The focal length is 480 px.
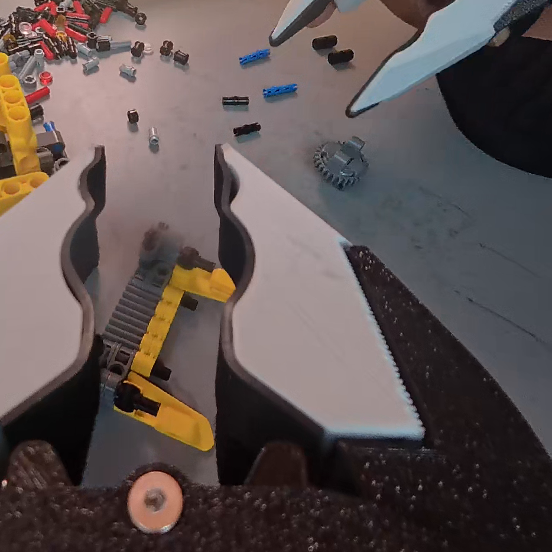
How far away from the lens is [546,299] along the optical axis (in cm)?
27.1

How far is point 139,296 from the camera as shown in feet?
0.649

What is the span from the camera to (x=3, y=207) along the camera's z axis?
5.09 inches

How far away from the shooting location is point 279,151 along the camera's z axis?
0.893ft

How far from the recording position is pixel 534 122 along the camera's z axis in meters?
0.313

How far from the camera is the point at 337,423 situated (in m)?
0.071

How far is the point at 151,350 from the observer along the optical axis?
0.614ft

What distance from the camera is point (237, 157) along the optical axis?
124 millimetres
